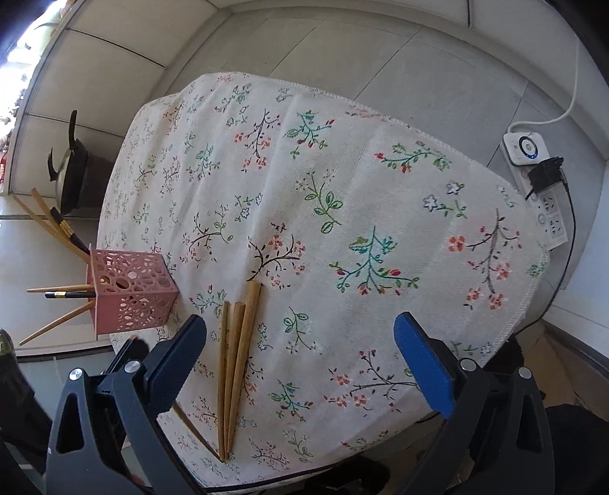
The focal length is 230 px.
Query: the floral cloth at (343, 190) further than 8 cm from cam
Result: yes
